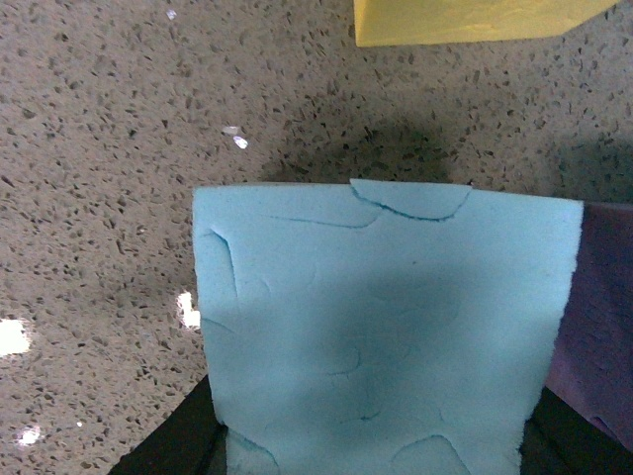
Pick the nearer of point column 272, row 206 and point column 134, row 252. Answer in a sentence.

It's point column 272, row 206.

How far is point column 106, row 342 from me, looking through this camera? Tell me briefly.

Roughly 12 cm from the viewpoint.

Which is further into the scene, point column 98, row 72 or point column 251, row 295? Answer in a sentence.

That would be point column 98, row 72.

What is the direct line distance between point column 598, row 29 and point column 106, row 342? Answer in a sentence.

It comes to 17 cm.

